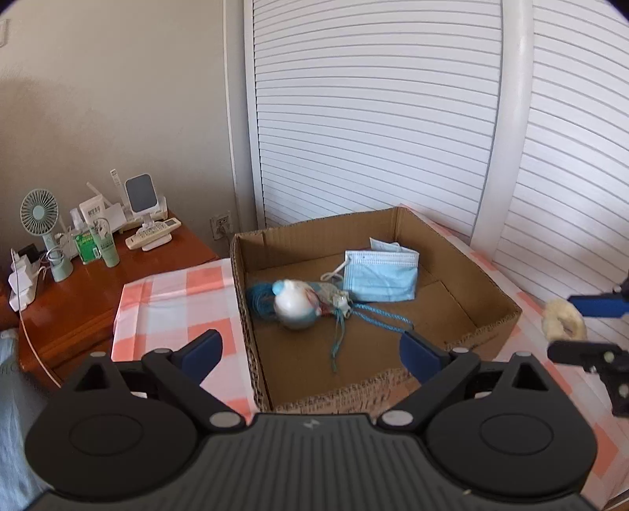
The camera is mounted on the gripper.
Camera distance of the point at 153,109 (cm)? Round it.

It's roughly 67cm from the lens.

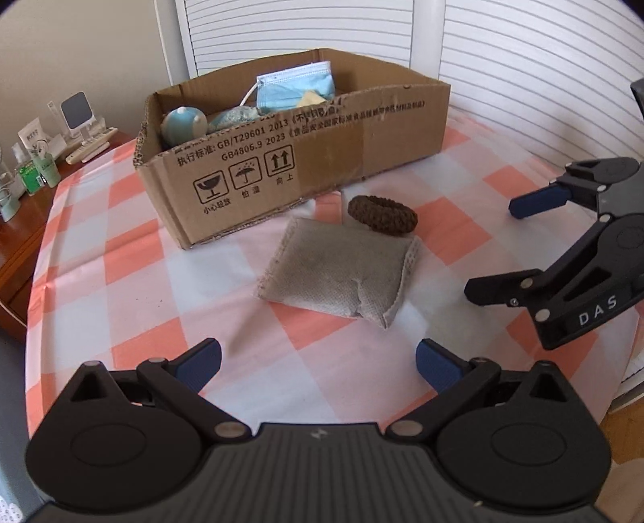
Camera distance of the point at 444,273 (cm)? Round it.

It's roughly 18cm from the lens.

